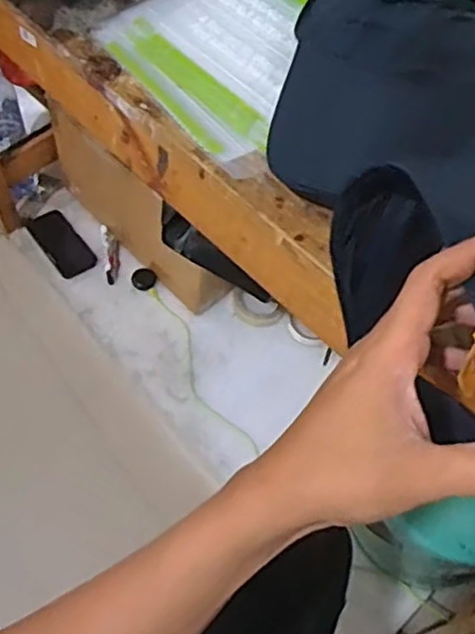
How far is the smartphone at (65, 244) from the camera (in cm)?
139.6
